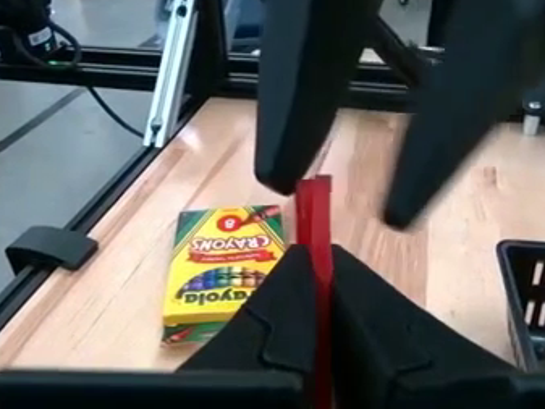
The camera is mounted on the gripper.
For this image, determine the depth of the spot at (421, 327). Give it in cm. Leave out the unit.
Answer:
7.0
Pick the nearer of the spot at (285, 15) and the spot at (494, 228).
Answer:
spot at (285, 15)
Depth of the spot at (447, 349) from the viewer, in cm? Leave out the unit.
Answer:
6.4
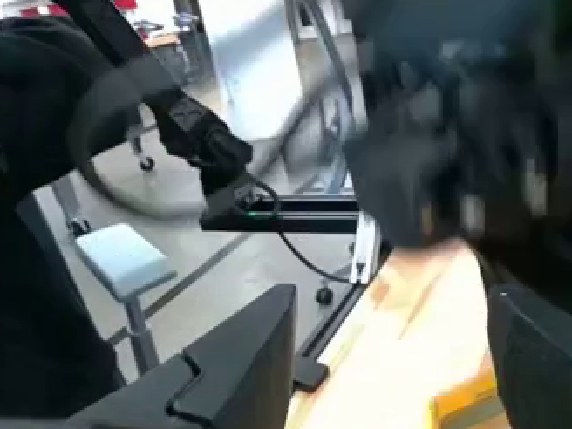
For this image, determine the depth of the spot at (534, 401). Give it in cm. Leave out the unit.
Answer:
8.2
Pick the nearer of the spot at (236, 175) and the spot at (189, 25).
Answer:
spot at (236, 175)
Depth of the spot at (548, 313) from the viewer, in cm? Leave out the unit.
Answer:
8.6
